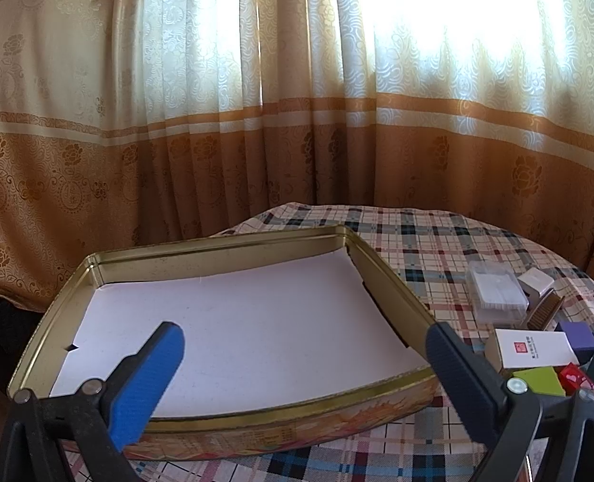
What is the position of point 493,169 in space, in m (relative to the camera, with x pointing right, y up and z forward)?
(0.384, 0.141, 0.465)

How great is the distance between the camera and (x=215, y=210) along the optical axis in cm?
96.1

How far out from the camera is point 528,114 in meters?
0.355

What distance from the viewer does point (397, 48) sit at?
454 mm

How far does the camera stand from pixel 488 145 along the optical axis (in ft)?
1.481

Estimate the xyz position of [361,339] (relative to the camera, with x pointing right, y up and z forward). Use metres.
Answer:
(0.050, -0.077, 0.216)

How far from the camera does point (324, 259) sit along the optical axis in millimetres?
309

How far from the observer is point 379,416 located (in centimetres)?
14.3

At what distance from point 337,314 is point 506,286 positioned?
16.9cm

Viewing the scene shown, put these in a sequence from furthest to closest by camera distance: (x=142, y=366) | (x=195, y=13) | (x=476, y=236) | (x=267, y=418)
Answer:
(x=195, y=13)
(x=476, y=236)
(x=267, y=418)
(x=142, y=366)

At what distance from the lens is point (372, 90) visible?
0.535m

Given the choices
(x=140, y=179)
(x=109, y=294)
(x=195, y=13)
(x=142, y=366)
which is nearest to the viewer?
(x=142, y=366)

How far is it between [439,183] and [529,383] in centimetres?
48.8

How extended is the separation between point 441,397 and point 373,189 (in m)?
0.517

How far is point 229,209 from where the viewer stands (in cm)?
90.3

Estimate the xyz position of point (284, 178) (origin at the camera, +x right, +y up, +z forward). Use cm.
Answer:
(-3.1, 15.0, 69.2)

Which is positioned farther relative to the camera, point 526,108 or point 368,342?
point 526,108

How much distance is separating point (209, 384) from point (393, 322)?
15.2 centimetres

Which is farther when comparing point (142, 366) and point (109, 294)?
point (109, 294)

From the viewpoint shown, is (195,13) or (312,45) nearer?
(312,45)

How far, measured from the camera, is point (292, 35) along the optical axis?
53.3 centimetres

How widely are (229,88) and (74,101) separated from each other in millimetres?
599

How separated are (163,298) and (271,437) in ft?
0.603
